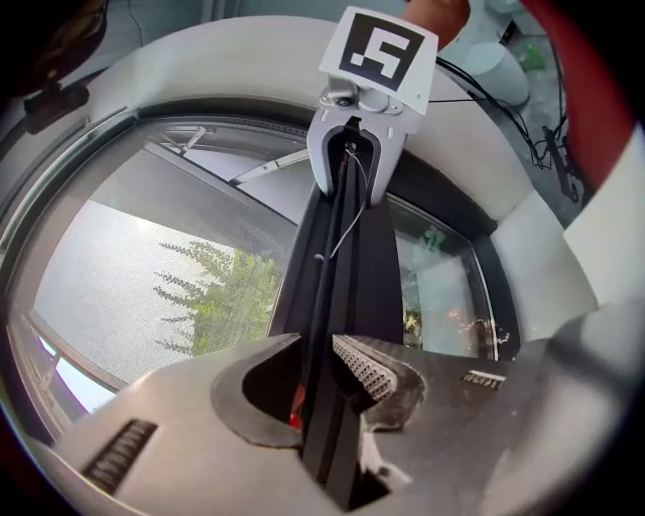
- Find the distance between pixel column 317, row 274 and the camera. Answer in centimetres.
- 12.3 centimetres.
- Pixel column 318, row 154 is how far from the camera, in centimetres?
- 15.8 centimetres.
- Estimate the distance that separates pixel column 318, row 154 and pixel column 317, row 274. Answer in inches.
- 5.5 inches.
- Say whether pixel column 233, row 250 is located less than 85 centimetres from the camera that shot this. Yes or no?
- Yes.
